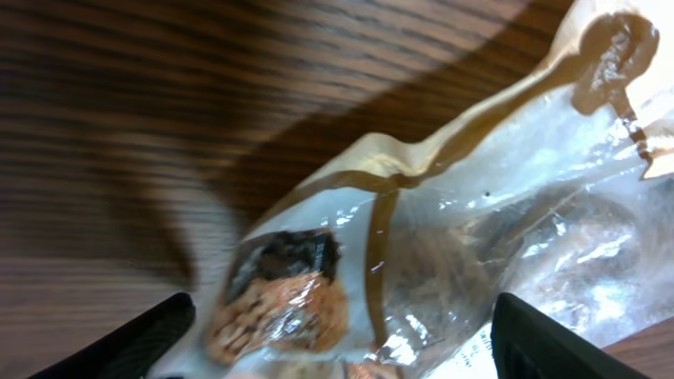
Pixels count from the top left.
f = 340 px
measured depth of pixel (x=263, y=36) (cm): 7
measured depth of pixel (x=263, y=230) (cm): 8
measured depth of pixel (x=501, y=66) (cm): 9
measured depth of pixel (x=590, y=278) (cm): 13
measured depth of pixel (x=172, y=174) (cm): 8
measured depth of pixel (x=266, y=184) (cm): 9
